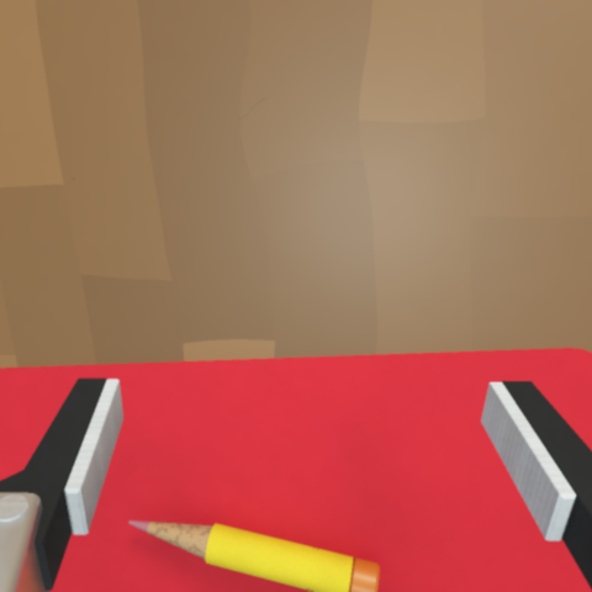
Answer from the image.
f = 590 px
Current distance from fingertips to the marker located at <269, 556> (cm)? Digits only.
12.9
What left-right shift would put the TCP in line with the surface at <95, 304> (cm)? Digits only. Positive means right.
-6.9
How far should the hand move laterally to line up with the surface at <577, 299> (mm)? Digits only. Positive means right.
88
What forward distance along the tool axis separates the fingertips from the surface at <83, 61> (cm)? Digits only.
11.3
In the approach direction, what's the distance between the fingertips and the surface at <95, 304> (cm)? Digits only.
10.2
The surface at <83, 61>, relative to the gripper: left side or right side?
left
